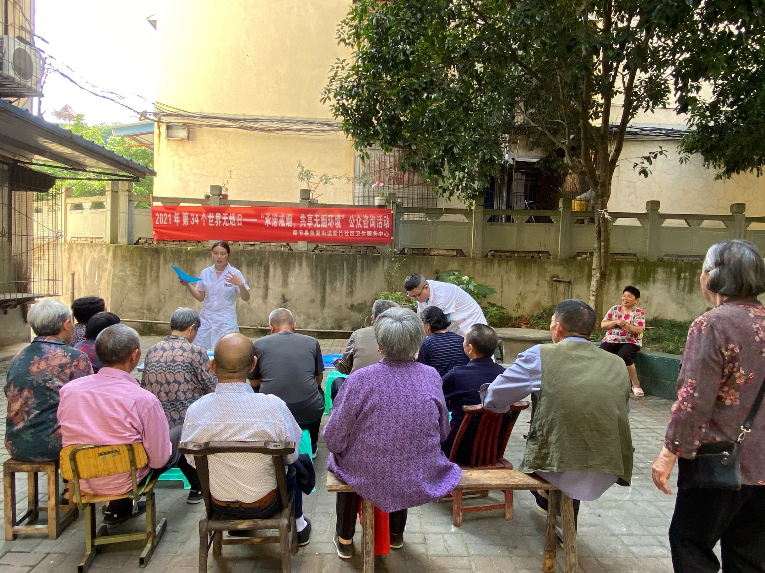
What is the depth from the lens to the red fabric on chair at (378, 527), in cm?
271.7
